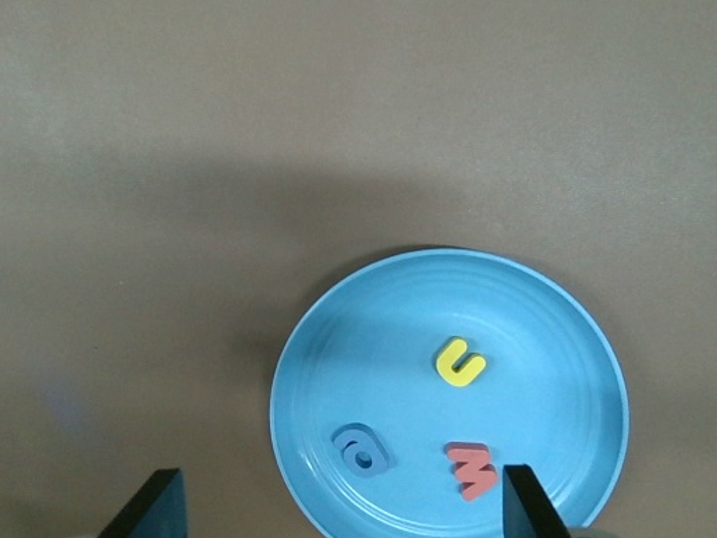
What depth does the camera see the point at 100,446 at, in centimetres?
35.3 cm
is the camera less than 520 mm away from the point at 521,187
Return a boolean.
true
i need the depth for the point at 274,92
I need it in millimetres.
305 mm
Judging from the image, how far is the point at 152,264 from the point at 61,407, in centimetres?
11.7 cm
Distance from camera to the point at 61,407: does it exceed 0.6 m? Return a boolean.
false
